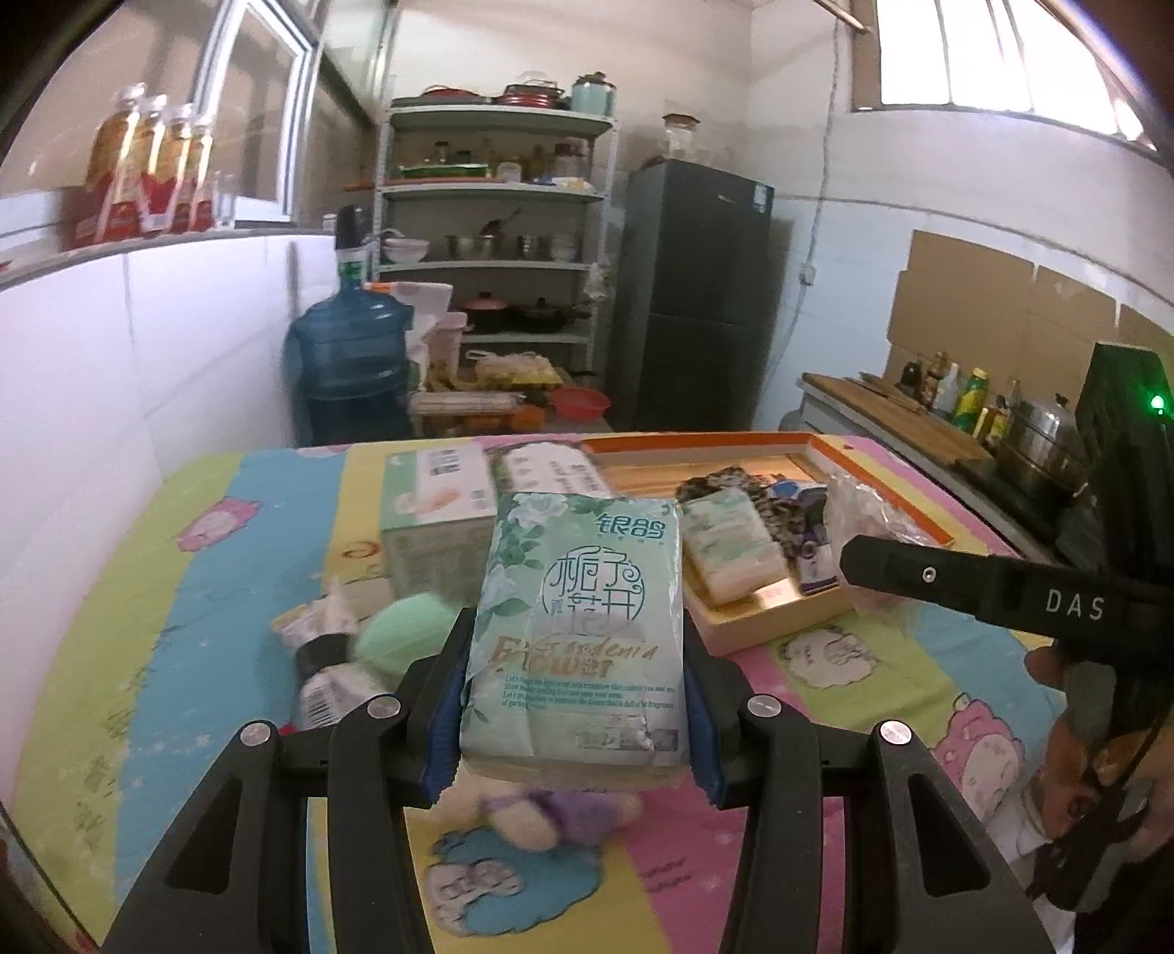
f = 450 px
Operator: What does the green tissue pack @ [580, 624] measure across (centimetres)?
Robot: 4.7 cm
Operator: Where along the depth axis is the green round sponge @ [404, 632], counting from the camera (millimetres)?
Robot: 188 mm
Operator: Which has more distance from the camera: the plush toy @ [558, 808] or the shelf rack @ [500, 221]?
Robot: the shelf rack
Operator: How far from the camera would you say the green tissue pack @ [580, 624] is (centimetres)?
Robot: 9.7 cm
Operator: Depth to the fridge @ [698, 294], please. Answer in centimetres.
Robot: 182.4 cm
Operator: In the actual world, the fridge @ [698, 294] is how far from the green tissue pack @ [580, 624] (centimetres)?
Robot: 204.2 cm
